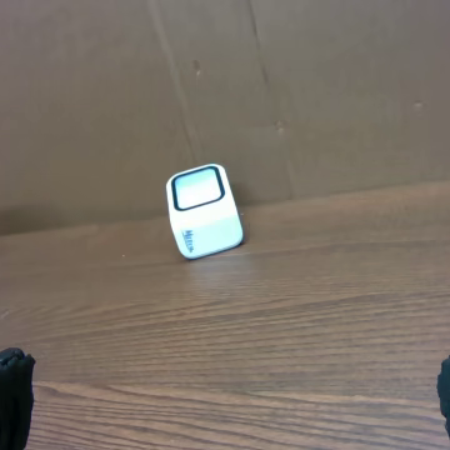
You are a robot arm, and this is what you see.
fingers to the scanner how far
44.5 cm

